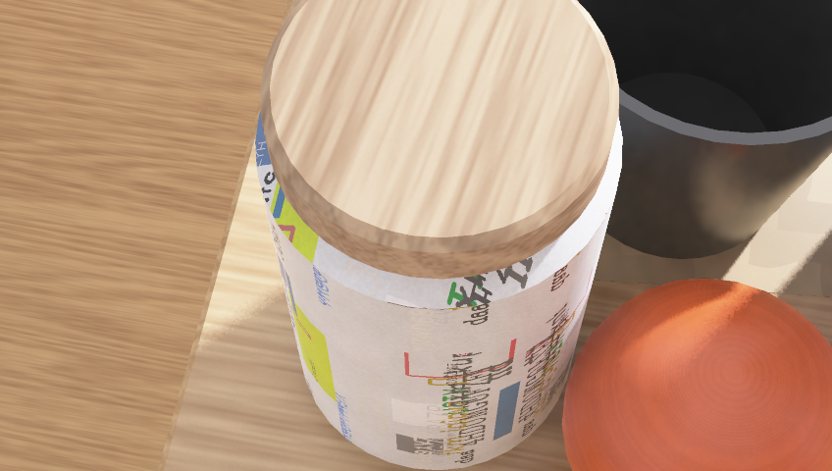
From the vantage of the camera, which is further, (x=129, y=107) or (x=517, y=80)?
(x=129, y=107)

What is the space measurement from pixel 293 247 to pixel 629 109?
85 mm

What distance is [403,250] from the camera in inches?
9.52

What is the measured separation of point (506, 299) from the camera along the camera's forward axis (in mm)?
258

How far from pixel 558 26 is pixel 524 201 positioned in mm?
37

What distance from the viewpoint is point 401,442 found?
0.33 metres

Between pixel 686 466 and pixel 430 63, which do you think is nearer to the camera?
pixel 430 63

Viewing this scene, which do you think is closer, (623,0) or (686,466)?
(686,466)

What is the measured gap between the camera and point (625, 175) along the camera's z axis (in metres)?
0.34

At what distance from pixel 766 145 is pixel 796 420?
59 mm

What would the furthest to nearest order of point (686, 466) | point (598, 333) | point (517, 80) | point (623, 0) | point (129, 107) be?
point (129, 107) → point (623, 0) → point (598, 333) → point (686, 466) → point (517, 80)

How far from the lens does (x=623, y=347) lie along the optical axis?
30.9 cm

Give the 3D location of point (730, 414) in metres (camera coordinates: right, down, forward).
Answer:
(0.066, 0.038, 0.293)

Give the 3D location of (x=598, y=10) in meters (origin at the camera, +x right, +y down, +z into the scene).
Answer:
(0.048, -0.059, 0.366)

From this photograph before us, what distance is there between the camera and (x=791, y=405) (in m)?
0.30

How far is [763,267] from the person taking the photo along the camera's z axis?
1.246ft

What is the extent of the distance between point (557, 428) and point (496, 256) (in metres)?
0.12

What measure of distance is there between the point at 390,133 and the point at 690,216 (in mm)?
122

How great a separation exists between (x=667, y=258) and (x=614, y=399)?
0.280 ft

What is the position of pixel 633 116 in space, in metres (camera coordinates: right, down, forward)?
(0.047, -0.026, 0.304)

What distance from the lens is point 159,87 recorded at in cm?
137.9

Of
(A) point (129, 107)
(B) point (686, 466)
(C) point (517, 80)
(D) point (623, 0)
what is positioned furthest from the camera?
(A) point (129, 107)

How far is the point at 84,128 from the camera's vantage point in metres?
1.36
